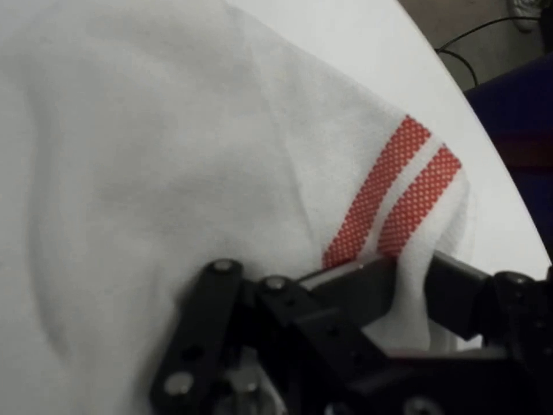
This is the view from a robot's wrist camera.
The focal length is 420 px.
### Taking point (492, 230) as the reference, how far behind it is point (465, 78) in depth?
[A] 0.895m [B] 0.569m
[A] 0.895m

